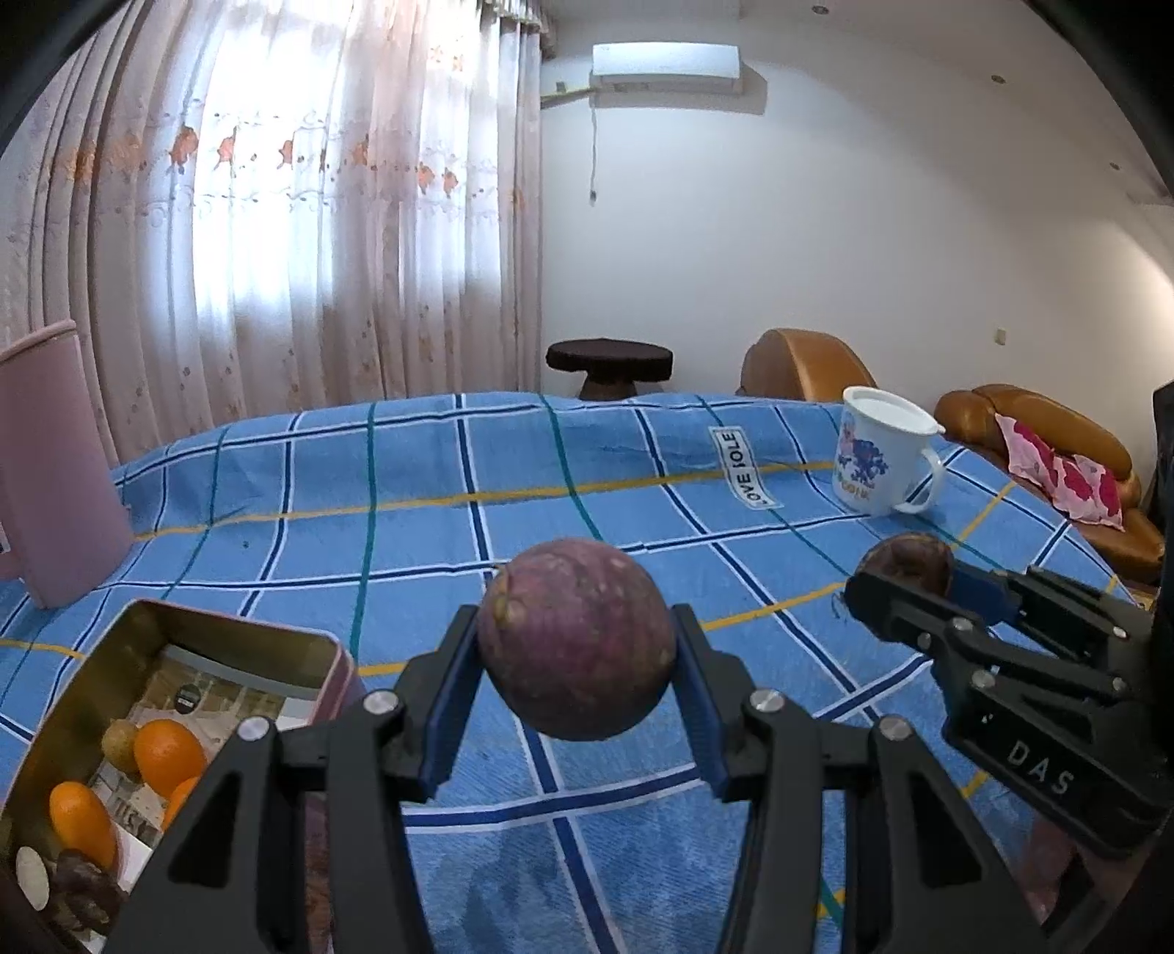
For the large purple round fruit at pixel (577, 641) versus the dark stool at pixel (613, 365), the deeper object is the dark stool.
The physical width of the large purple round fruit at pixel (577, 641) comes out to 4.2 cm.
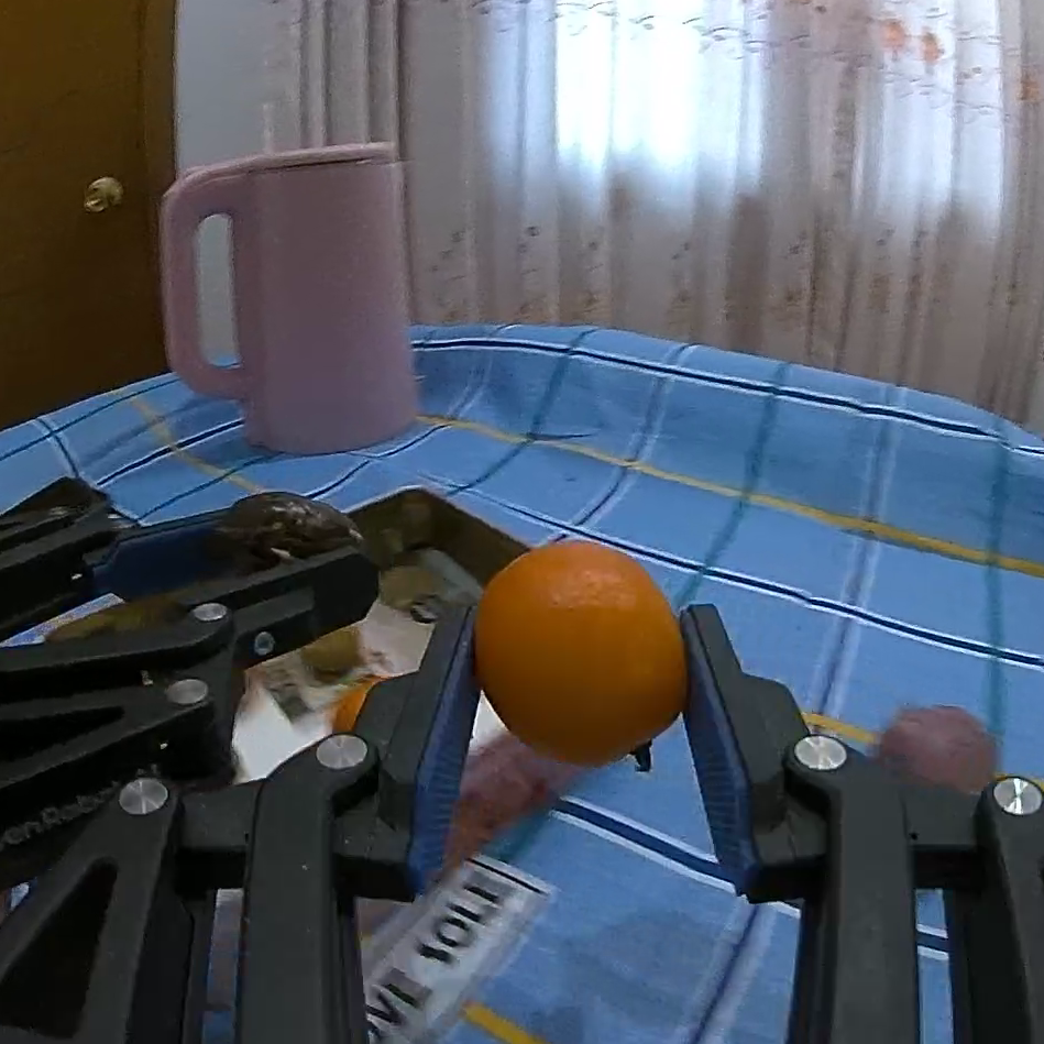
For the cloth at pixel (892, 547) versus the round orange at pixel (580, 661), the deeper object is the cloth.
The physical width of the round orange at pixel (580, 661) comes out to 3.4 cm.
